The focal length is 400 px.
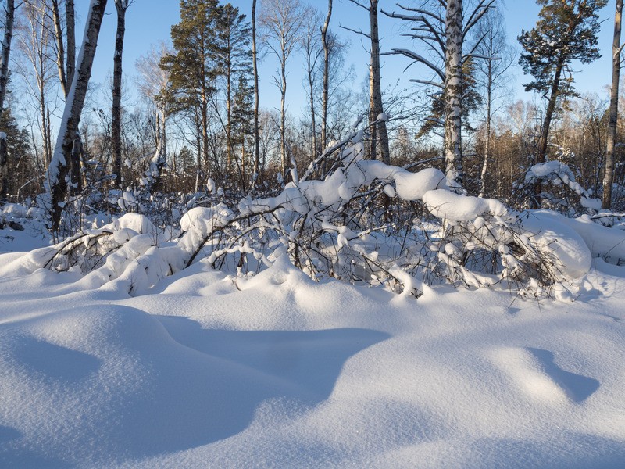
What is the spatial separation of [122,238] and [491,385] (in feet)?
9.86

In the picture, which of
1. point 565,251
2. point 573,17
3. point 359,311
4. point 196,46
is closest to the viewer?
point 359,311

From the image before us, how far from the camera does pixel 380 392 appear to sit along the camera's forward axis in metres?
1.51

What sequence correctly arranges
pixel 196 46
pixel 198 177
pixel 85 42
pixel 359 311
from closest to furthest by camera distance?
pixel 359 311
pixel 85 42
pixel 198 177
pixel 196 46

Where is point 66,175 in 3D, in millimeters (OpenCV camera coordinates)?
(-3352, -802, 5406)

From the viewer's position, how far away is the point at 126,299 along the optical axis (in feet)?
8.20

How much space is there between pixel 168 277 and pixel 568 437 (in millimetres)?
2735

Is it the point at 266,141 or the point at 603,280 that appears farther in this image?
the point at 266,141

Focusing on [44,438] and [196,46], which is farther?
[196,46]

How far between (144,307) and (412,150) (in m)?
6.15

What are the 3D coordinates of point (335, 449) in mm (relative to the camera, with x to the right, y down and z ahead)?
(68, 634, 1172)

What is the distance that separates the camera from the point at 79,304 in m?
2.32

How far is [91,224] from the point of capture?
5.00 meters

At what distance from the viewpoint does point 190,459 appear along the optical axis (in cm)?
110

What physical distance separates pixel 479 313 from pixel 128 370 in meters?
1.74

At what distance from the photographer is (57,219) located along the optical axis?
5395mm

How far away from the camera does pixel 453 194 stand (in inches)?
102

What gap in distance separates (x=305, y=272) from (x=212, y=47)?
66.7 feet

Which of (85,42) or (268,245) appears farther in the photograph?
(85,42)

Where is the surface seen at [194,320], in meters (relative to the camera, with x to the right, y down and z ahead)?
(-0.62, 0.46, 2.11)

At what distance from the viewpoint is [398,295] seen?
2.41 m

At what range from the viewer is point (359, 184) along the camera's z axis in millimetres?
2877

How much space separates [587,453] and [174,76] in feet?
73.6
